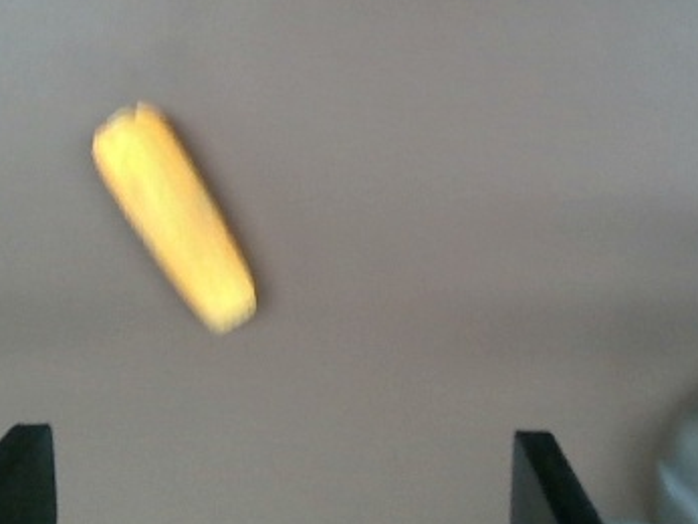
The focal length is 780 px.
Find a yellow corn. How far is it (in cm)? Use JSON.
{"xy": [142, 160], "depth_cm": 50.1}
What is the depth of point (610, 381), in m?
0.562
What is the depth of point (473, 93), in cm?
53.7
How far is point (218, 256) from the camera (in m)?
0.521
